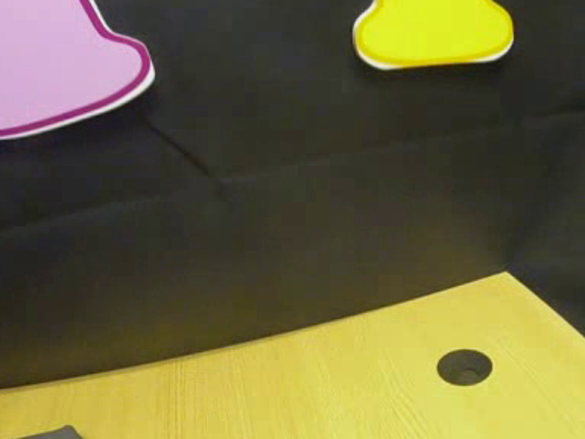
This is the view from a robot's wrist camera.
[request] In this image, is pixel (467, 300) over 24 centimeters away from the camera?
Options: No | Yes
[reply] Yes
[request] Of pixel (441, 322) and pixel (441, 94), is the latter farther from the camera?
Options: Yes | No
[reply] No
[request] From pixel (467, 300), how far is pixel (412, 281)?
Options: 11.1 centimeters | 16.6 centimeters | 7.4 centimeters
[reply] 7.4 centimeters
